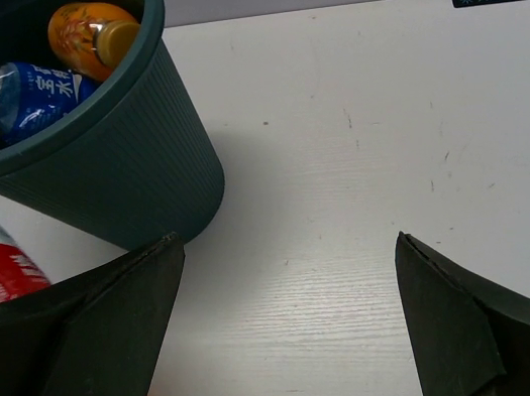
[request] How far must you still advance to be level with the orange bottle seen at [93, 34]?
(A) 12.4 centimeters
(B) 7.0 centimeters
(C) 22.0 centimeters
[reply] (C)
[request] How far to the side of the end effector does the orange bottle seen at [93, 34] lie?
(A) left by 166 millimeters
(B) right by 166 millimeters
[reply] (A)
